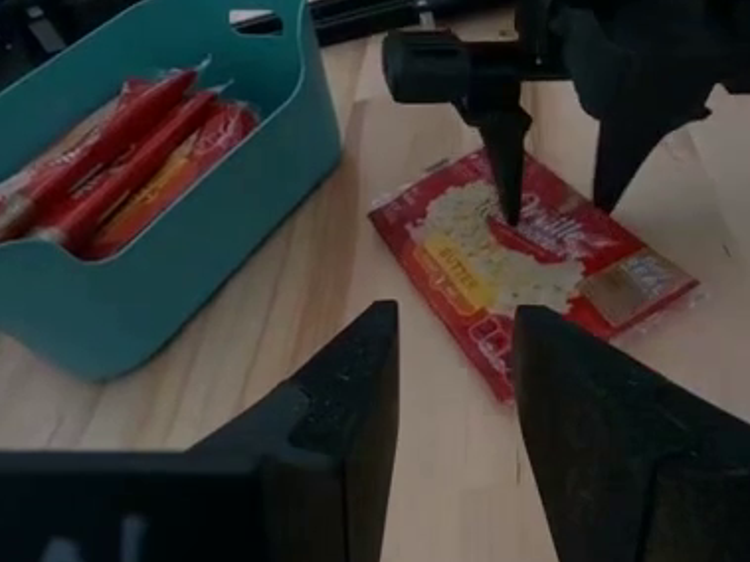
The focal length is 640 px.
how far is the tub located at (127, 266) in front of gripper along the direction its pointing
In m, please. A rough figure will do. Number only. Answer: 0.21
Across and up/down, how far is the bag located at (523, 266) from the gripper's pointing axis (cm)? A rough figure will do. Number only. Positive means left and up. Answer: (-5, -8)
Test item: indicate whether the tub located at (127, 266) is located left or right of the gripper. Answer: left
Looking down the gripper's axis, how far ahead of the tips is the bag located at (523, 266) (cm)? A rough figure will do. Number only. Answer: 21
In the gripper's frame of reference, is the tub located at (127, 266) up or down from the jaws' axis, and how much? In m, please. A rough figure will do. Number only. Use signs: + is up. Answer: -0.08
